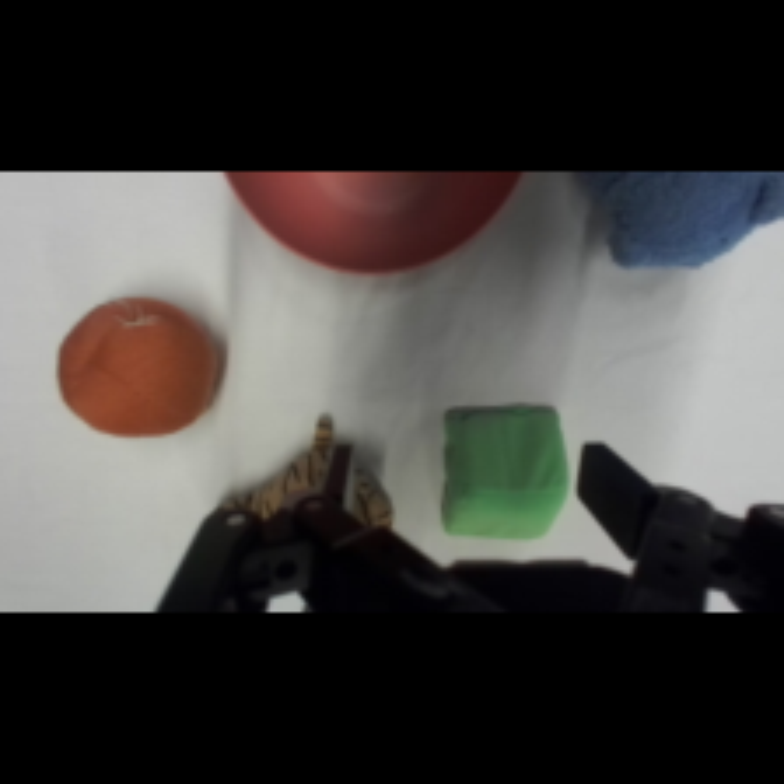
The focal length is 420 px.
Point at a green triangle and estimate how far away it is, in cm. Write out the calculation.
Pixel: (505, 467)
Endpoints: (505, 407), (505, 537)
Size in the image = 537 - 407 = 130 px
Physical size ≈ 9.3 cm
Distance from the camera = focal length · physical size / size in the image = 420 · 9.3 / 130 = 30.0 cm
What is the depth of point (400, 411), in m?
0.323
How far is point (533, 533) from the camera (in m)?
0.303
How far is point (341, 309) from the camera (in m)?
0.307
